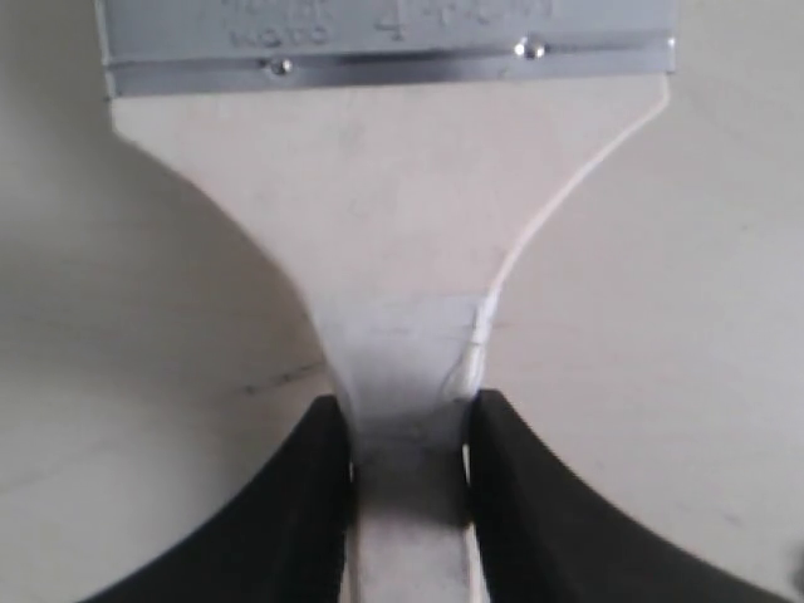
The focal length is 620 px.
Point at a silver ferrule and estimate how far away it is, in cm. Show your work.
Pixel: (391, 52)
Edge pixels: (102, 48), (673, 48)
Apparent span = 673 − 102 = 571 px
True span ≈ 9.0 cm
Depth = focal length × true span / apparent span = 620 × 9.0 / 571 = 9.8 cm
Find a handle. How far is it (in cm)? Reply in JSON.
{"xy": [402, 315], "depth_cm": 10.5}
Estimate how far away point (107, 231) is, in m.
0.139
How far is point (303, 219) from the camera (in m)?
0.102
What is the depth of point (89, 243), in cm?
13.9
